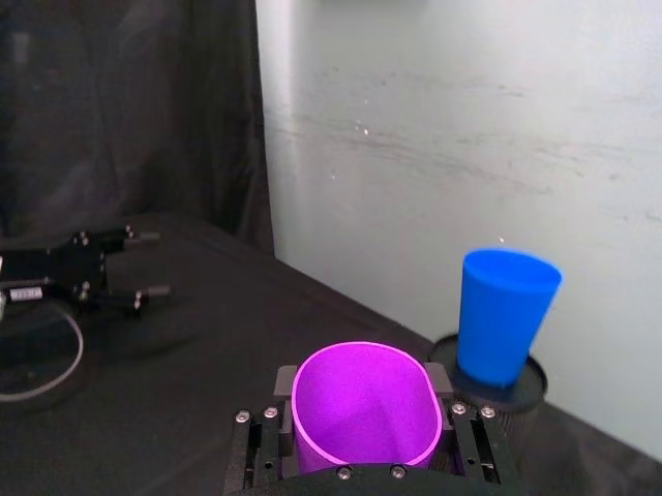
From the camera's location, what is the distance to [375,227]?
0.906 m

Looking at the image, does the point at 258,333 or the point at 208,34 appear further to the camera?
the point at 208,34

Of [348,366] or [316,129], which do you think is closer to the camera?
[348,366]

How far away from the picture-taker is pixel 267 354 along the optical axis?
1.485ft

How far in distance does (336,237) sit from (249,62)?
440 millimetres

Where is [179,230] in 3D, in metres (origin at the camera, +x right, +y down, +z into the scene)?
(-0.289, -0.034, 0.779)

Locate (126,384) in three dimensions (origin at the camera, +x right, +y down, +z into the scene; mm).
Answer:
(-199, 134, 396)

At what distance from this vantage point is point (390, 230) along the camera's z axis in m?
0.880

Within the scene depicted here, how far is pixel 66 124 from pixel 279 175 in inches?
19.75

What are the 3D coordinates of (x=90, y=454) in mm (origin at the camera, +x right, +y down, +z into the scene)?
(-192, 165, 323)

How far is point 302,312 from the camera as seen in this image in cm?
53.7

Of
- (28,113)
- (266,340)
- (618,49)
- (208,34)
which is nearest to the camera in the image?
(266,340)

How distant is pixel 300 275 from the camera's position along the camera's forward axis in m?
0.636

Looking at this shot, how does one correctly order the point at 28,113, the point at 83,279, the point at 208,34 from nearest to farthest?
the point at 83,279
the point at 28,113
the point at 208,34

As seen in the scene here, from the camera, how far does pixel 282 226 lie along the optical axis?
3.749 ft

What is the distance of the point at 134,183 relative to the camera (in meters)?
0.817

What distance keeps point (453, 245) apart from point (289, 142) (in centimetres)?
49.9

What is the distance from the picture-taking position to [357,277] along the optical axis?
99.0 centimetres

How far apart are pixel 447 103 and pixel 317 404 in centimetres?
67.0

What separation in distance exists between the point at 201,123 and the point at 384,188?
0.409 meters

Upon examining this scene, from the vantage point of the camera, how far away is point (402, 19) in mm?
731

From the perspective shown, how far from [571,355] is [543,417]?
356mm

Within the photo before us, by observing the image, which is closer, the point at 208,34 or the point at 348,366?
the point at 348,366
